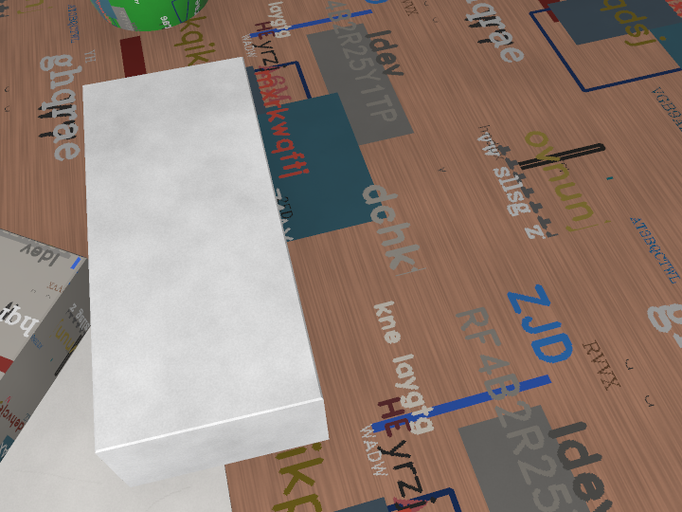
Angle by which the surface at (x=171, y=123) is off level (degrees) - 0 deg
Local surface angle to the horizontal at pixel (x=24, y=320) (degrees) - 0 deg
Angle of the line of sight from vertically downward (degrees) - 34 deg
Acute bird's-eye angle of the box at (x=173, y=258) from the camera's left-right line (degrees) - 77 deg
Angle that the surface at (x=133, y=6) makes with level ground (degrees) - 82 deg
